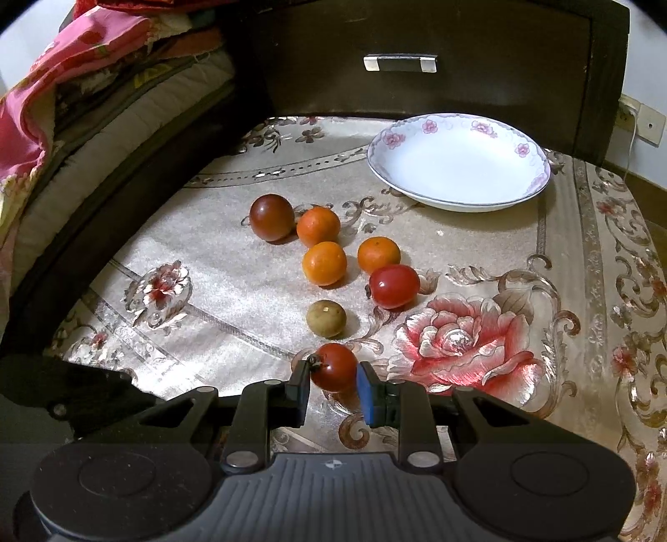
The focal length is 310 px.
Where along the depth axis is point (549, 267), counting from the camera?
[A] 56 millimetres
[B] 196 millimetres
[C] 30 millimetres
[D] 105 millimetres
[B] 196 millimetres
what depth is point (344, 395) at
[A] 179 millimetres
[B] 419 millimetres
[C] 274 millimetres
[A] 179 millimetres
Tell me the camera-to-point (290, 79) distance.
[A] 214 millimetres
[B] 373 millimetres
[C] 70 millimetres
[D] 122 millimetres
[B] 373 millimetres
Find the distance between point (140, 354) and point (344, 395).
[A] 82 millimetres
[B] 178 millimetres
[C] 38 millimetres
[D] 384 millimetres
[B] 178 millimetres
